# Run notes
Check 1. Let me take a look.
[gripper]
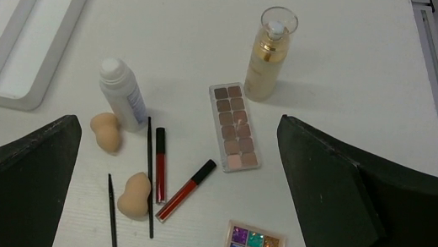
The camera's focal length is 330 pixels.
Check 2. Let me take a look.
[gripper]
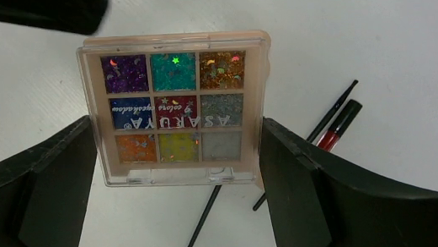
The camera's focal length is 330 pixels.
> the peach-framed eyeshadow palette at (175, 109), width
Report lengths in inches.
Roughly 2.7 inches.
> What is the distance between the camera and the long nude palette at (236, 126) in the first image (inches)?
Roughly 18.7 inches.
